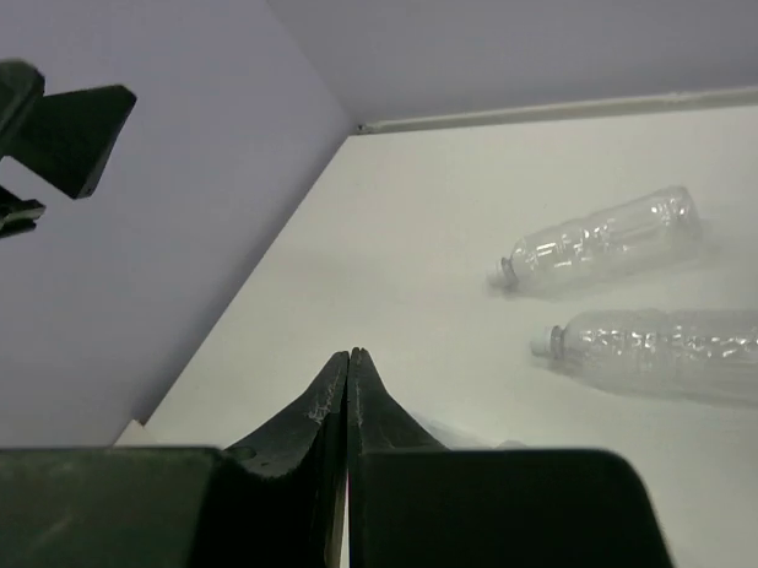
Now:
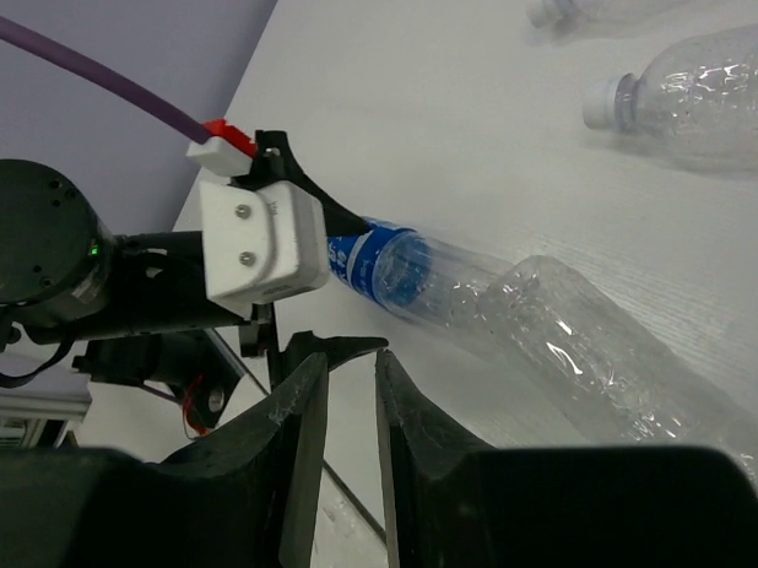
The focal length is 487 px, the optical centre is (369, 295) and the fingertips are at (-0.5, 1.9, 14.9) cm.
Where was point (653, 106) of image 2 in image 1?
[573, 347]
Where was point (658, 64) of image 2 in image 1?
[574, 322]
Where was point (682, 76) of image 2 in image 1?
[590, 332]
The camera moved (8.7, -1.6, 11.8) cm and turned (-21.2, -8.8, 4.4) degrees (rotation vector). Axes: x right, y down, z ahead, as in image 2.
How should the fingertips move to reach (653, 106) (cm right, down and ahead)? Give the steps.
Match in image 1: (573, 347)
Lens distortion: small, but the shift is too small to rely on once the turn is undone
Estimated depth ~ 28.6 cm
Right of the camera ~ 16.9 cm
Down from the camera ~ -11.3 cm
Offset = (right, down, depth) - fingertips = (16.9, -11.3, 28.6) - (-0.5, 1.9, 14.9) = (17.4, -13.2, 13.7) cm
Between the fingers? no
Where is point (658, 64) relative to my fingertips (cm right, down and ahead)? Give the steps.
Match in image 1: (574, 322)
Lens distortion: too large to triangulate
Estimated depth ~ 27.9 cm
Right of the camera ~ 16.8 cm
Down from the camera ~ -13.5 cm
Offset = (right, down, depth) - fingertips = (16.8, -13.5, 27.9) - (-0.5, 1.9, 14.9) = (17.3, -15.4, 13.0) cm
Between the fingers? no
